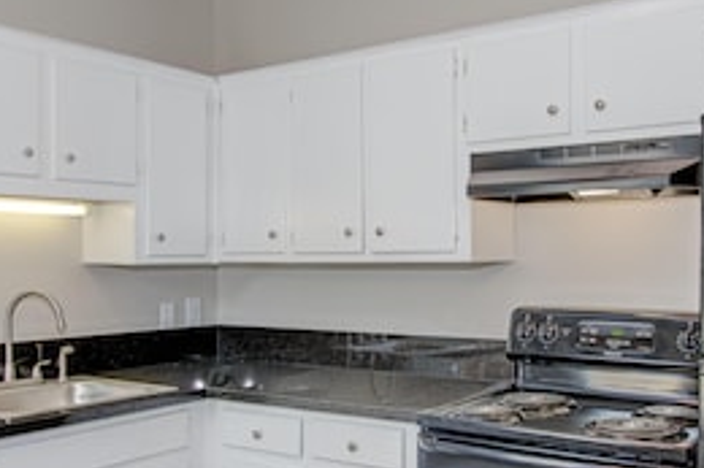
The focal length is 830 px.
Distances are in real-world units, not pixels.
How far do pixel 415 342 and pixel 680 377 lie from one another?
1.12 meters

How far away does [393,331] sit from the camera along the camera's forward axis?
3393mm

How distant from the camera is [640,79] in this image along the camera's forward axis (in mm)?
2460

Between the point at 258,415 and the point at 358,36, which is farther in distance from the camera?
the point at 358,36

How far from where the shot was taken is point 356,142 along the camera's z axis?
312cm

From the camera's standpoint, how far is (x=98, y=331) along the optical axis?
353 centimetres

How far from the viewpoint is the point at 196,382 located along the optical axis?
3.22 metres

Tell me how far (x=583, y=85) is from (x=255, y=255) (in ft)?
5.04

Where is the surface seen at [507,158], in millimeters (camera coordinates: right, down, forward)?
(525, -250, 2727)

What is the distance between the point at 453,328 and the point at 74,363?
5.02ft

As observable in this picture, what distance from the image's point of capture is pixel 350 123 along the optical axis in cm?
314

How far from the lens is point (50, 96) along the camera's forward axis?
9.79 ft

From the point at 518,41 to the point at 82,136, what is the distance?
1588 mm

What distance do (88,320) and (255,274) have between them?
2.54 ft

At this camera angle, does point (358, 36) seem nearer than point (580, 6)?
No

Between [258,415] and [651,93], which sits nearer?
[651,93]

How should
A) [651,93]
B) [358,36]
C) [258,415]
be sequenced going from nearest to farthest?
[651,93], [258,415], [358,36]

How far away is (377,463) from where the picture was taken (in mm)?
2592

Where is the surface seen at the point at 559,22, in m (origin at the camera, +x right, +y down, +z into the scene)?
(0.67, -0.68, 2.64)

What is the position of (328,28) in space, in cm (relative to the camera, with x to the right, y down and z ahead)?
(-9, -89, 366)

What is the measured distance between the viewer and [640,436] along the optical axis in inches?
81.4

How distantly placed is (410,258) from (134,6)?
1747 mm

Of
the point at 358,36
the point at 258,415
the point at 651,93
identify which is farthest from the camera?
the point at 358,36
